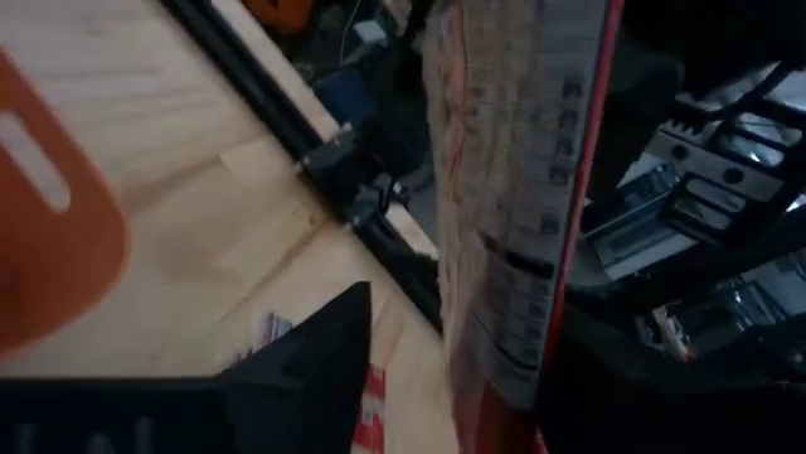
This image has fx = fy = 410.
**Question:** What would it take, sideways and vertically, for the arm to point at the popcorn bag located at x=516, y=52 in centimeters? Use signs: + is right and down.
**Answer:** [0.7, -6.0]

